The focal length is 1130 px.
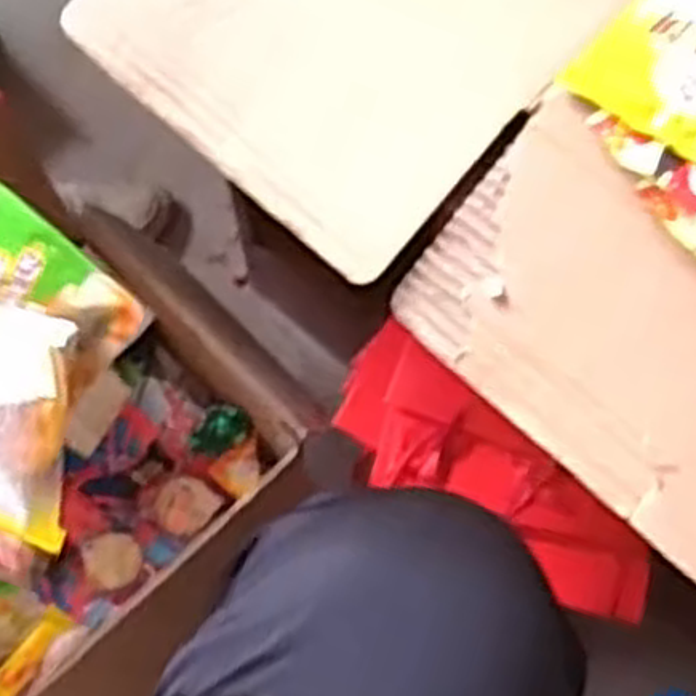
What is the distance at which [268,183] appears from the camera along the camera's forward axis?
22.19 inches

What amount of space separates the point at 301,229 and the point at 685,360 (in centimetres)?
19.1

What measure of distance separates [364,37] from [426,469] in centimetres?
33.5

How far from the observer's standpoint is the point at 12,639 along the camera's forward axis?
788mm

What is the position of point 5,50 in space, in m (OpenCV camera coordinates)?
(-0.325, -0.283, 1.089)

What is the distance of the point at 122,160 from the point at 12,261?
62.5 cm

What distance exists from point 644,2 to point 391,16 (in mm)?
124

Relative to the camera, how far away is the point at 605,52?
53.6 centimetres

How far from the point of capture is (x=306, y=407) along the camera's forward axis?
79.5 cm

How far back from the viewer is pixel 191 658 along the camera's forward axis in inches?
19.33

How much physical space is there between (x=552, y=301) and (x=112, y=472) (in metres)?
0.418

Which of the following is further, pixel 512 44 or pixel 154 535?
pixel 154 535

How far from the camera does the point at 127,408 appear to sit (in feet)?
2.750

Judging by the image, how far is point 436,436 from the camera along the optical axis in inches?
31.47

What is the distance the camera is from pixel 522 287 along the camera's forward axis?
52.8 cm

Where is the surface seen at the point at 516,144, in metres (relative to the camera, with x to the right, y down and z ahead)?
(0.080, -0.097, 0.538)

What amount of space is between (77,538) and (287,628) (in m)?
0.389

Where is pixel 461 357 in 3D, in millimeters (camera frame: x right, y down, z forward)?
(54, 5, 533)

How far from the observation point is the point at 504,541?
491 millimetres
